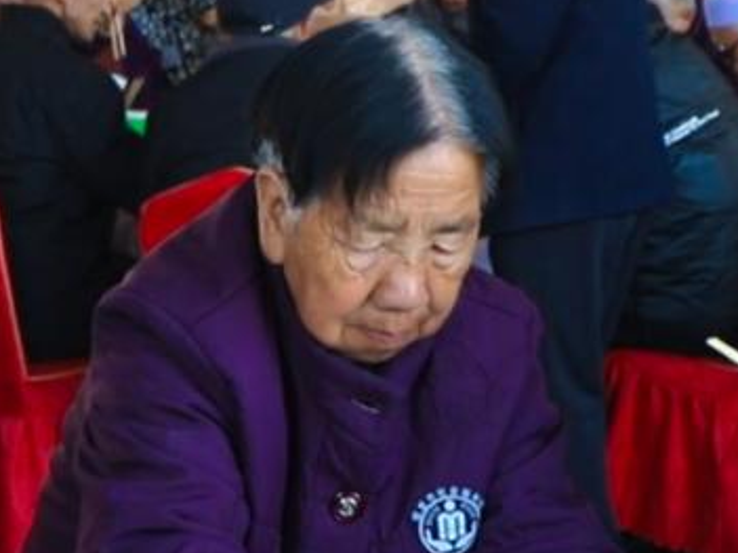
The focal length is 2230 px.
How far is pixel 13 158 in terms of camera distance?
4.63 m

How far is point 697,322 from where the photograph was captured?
462cm

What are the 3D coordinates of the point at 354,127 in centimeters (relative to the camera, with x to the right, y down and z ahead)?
(-1, -13, 190)

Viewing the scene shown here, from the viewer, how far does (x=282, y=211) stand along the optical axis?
1.96 metres

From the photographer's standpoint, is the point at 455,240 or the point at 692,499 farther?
the point at 692,499

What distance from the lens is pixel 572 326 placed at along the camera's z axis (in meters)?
4.16

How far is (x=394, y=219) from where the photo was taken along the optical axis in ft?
6.26

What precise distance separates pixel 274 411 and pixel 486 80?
0.34m

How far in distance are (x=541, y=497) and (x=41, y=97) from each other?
9.34 ft

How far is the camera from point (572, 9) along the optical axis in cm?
420

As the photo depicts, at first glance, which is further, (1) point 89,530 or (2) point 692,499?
(2) point 692,499

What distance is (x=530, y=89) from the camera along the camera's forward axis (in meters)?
4.21

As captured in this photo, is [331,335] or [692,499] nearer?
[331,335]

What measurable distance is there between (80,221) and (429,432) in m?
2.87

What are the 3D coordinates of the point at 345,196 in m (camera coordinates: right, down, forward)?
(-0.02, -0.07, 1.91)

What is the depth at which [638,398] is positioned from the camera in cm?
468

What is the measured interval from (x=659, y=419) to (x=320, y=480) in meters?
2.77

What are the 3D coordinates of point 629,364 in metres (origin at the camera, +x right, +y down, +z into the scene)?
(0.54, 0.19, 4.71)

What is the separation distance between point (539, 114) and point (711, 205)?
0.55 m

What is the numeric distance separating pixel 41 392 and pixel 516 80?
113 cm

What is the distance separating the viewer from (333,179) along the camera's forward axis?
191cm
